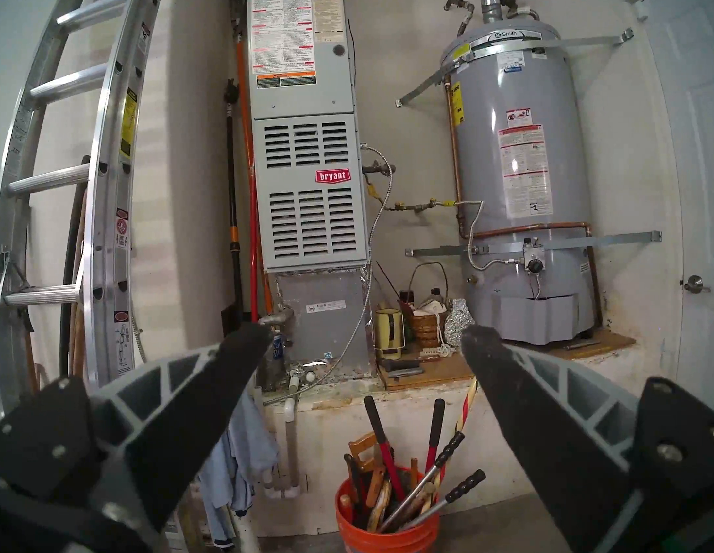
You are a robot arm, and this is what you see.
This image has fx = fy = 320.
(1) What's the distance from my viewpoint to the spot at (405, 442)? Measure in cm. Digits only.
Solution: 111.3
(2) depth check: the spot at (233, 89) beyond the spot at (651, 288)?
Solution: yes
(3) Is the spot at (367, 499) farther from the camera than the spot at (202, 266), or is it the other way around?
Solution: spot at (202, 266)
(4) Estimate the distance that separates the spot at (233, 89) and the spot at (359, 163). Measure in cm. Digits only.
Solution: 103.2
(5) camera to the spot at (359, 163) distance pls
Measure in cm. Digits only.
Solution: 104.4
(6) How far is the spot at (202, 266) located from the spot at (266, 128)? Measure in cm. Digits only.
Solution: 57.4
